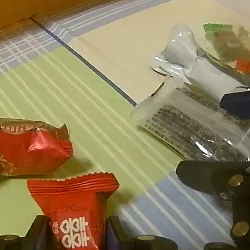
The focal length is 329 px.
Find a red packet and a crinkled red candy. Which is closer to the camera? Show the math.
Red packet: pixel (77, 235), depth ≈ 13.7 cm
Crinkled red candy: pixel (18, 148), depth ≈ 17.8 cm
Comparison: 13.7 < 17.8
Closer: red packet
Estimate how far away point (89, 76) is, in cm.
24.8
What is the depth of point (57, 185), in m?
0.155
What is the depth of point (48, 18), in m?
0.298
